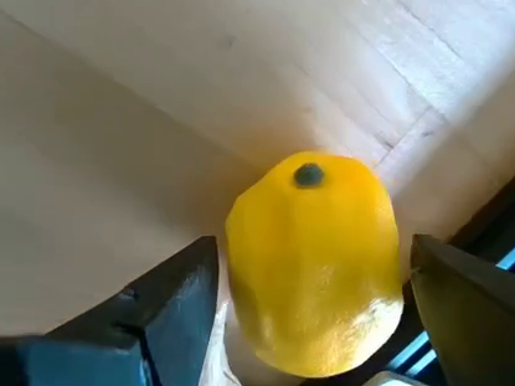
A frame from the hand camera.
Query: Wider than 4 inches? I mean the lemon at pixel (315, 274). Yes or no?
Result: No
